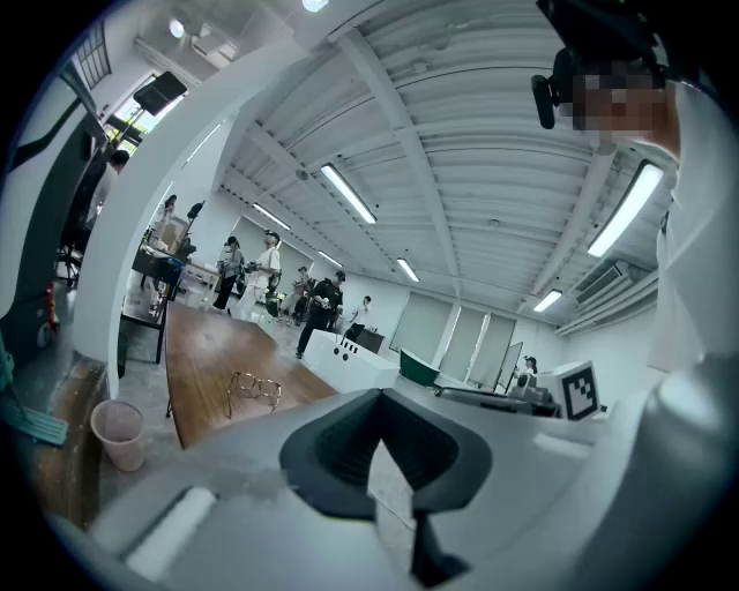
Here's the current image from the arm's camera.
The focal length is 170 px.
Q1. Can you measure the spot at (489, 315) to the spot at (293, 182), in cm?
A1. Approx. 532.2cm

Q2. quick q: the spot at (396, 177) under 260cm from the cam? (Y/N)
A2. Y

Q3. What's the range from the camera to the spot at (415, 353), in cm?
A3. Approx. 434.5cm

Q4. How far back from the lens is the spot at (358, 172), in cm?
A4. Approx. 214.2cm

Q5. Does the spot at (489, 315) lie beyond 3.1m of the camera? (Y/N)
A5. Y

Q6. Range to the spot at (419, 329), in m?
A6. Approx. 4.429m

